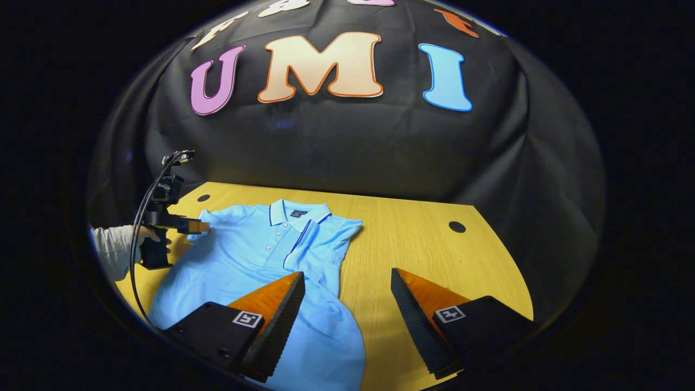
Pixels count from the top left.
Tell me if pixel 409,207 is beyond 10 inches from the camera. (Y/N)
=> Y
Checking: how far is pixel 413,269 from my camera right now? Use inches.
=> 11.6 inches
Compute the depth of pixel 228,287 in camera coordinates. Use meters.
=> 0.218 meters
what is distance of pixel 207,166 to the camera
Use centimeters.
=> 50.5 centimeters
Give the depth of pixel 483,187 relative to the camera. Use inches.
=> 20.8 inches
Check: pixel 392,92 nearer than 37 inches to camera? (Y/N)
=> Y
